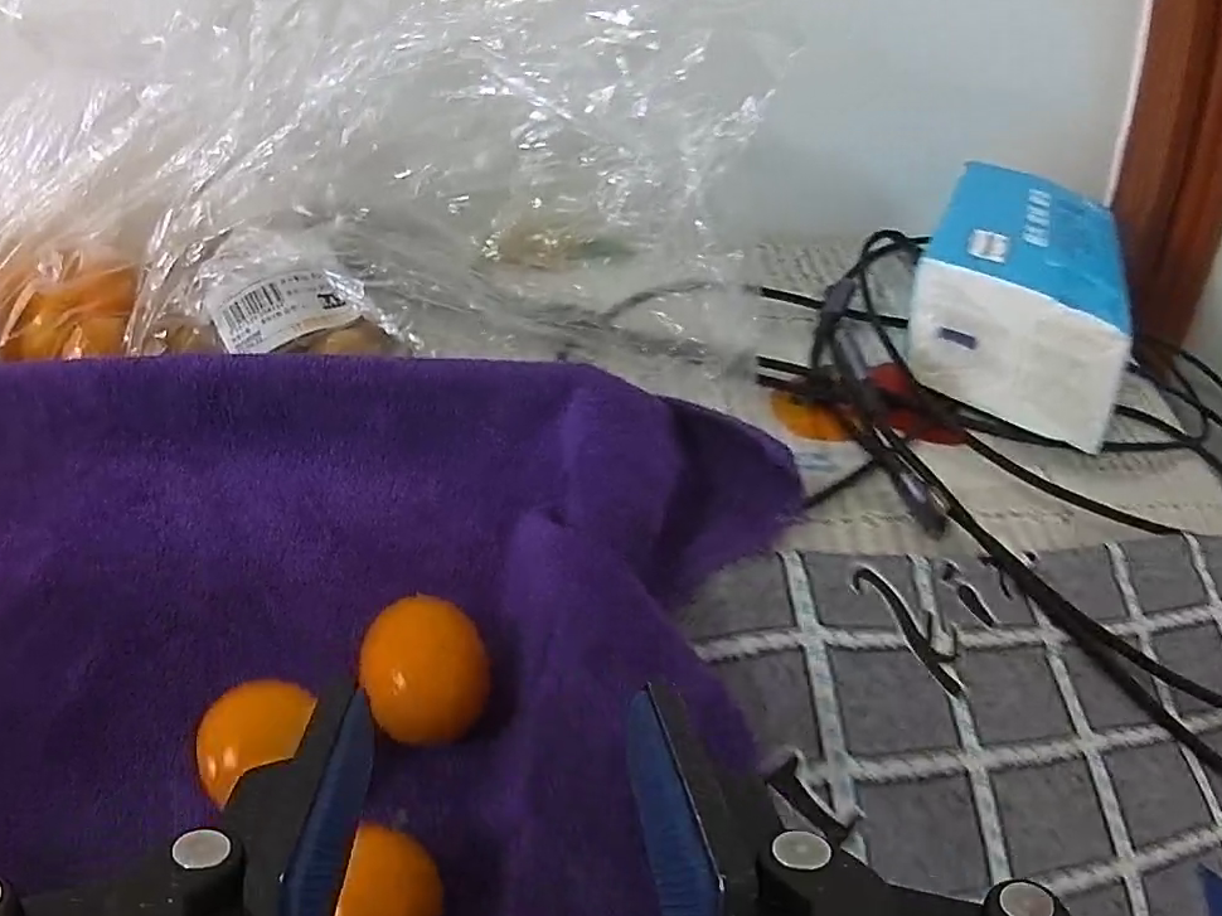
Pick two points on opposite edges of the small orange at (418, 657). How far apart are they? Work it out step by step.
Physical size: about 3.6 cm
Endpoints: (393, 602), (456, 740)
Size in the image = sqrt((456 - 393)^2 + (740 - 602)^2) = 152 px
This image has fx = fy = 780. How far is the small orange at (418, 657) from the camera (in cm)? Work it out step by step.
Depth = focal length * physical size / size in the image = 780 * 3.6 / 152 = 18.5 cm
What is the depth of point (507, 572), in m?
0.215
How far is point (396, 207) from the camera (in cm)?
29.0
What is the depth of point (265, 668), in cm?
20.3
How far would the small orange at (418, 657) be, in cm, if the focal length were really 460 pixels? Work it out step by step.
Depth = focal length * physical size / size in the image = 460 * 3.6 / 152 = 10.9 cm
